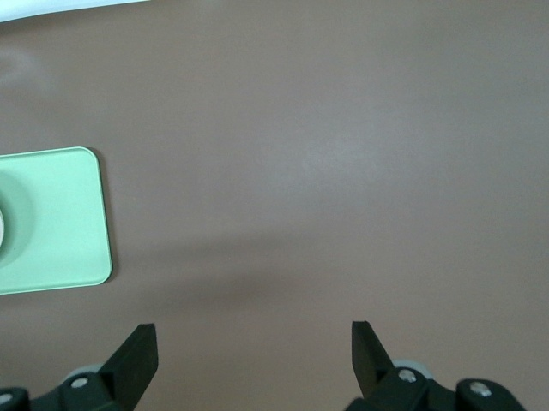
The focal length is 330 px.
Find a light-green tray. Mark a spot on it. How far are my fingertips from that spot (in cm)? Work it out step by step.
Where the fingertips would meet: at (254, 327), depth: about 16.4 cm
Light-green tray: at (54, 248), depth: about 63.8 cm
Ahead = object depth - fingertip depth = 63.8 - 16.4 = 47.4 cm
Right of the fingertips: about -42.0 cm
Down from the fingertips: about 2.2 cm
Distance = sqrt(ahead^2 + right^2 + down^2) = sqrt(47.4^2 + (-42.0)^2 + 2.2^2) = 63.4 cm
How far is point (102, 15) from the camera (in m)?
0.62
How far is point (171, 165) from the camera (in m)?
0.63
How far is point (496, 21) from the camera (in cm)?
60.0
